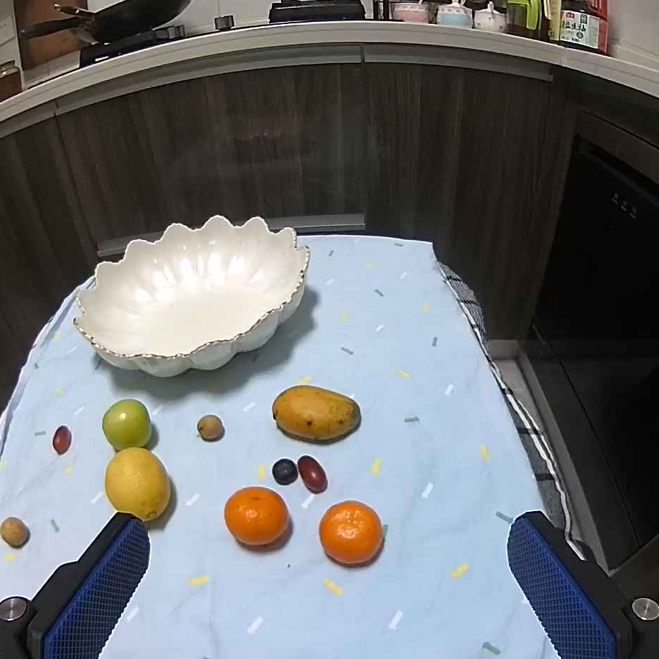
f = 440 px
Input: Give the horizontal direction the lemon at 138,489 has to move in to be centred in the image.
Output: right
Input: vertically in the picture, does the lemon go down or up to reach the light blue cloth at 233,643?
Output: down
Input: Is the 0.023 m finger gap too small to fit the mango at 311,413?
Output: yes
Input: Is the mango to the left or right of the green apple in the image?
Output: right
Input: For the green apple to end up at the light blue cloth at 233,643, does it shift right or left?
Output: right
